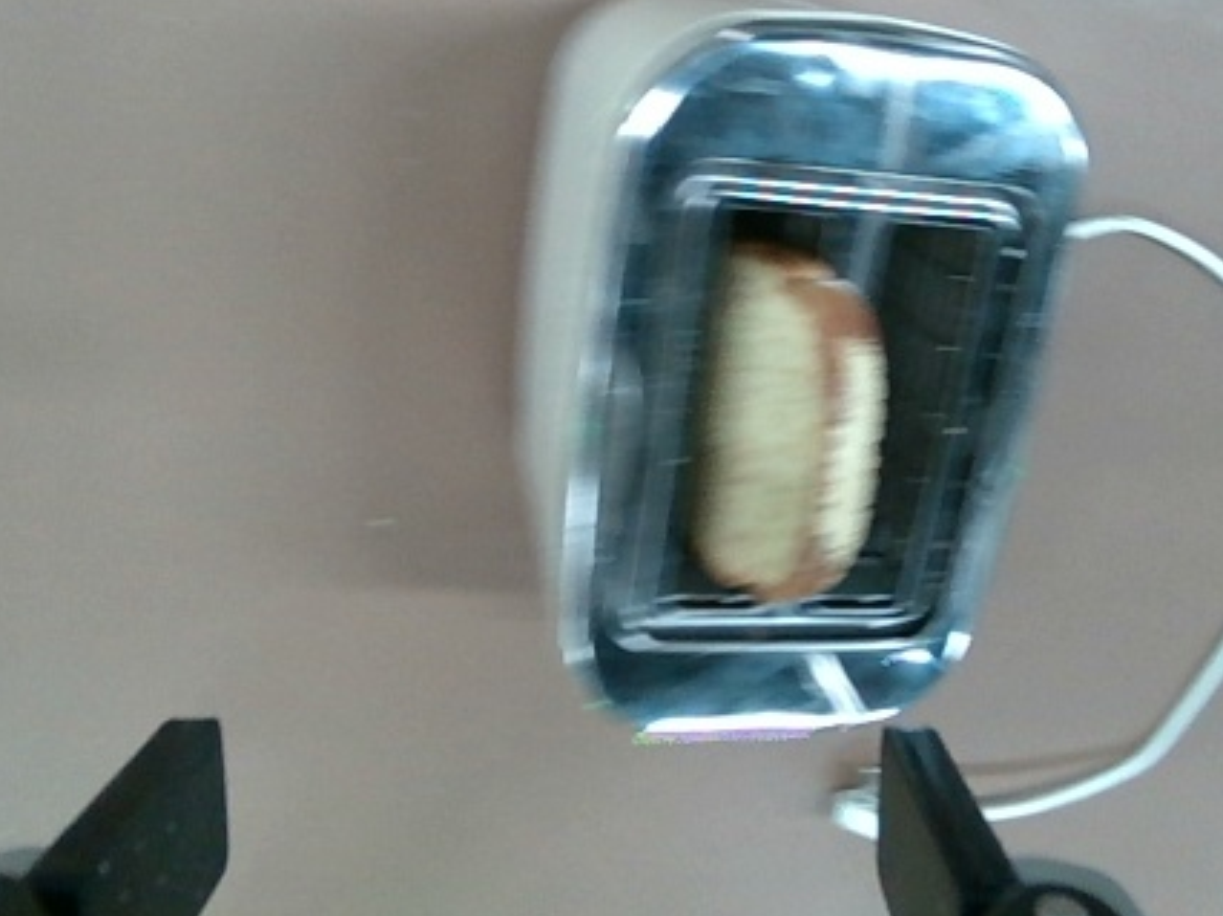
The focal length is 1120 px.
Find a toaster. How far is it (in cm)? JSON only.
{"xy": [670, 127], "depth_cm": 31.7}
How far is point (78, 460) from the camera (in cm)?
49.8
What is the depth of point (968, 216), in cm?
34.4
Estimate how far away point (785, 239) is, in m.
0.347
